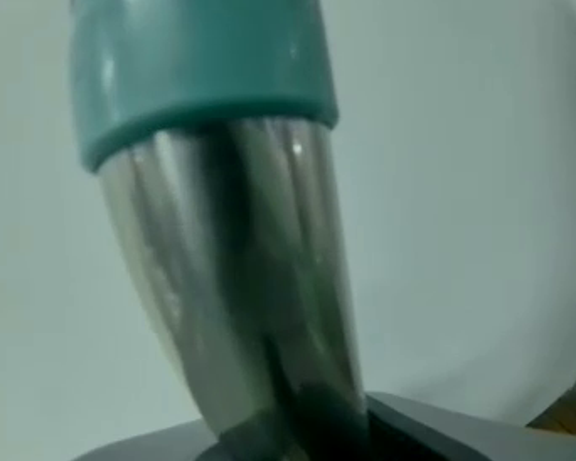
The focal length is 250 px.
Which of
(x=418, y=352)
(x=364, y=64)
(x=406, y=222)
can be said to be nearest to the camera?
(x=364, y=64)

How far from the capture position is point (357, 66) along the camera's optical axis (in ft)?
0.569

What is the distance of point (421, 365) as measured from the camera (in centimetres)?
24.5

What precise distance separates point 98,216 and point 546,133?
0.453m

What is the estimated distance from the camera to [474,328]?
0.248 metres

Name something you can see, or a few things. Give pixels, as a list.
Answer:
- shaft (241, 305)
- teal grip (199, 4)

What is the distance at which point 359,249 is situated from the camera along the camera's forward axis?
202 mm

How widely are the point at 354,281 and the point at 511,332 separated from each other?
0.295m

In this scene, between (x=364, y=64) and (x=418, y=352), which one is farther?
(x=418, y=352)

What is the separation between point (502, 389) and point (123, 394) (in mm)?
581

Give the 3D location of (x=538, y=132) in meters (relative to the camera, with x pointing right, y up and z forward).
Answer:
(0.278, 0.130, 0.206)

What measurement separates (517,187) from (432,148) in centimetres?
13.4

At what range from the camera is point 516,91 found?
0.632ft

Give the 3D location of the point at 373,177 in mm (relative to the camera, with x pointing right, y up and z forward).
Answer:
(65, 43, 192)

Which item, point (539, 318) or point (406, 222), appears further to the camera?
point (539, 318)

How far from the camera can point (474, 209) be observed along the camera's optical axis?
0.696ft

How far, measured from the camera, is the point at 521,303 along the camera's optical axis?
257 millimetres

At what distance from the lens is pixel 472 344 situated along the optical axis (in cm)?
25.4
